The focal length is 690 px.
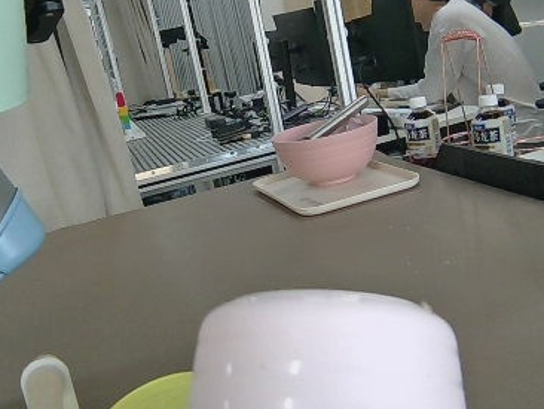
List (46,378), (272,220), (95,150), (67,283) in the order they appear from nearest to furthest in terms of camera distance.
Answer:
(46,378) < (67,283) < (272,220) < (95,150)

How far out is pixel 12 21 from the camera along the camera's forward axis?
34.1 cm

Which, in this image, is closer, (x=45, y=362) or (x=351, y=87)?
(x=45, y=362)

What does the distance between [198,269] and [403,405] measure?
0.826 meters

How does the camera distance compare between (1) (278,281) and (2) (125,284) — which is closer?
(1) (278,281)

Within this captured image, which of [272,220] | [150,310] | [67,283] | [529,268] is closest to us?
[529,268]

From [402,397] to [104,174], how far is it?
1.797m

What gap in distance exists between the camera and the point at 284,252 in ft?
3.090

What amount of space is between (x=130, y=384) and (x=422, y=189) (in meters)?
0.608

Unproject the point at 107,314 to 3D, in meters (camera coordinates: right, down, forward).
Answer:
(-0.201, 0.134, 0.845)

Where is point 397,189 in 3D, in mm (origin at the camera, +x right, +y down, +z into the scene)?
(203, -25, 1118)

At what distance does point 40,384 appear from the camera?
11.20 inches

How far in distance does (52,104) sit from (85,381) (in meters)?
1.277

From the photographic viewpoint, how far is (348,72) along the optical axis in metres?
1.424

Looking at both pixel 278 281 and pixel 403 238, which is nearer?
pixel 278 281

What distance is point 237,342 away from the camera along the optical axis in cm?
13.3

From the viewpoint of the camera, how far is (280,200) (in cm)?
117.2

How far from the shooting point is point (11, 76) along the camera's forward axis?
0.347 metres

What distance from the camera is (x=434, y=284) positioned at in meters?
0.737

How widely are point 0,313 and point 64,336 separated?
0.595 feet

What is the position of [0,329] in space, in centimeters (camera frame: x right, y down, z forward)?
(-34.4, 15.8, 87.6)

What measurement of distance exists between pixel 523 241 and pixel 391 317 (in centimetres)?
72.1

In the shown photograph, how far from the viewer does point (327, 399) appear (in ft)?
0.395
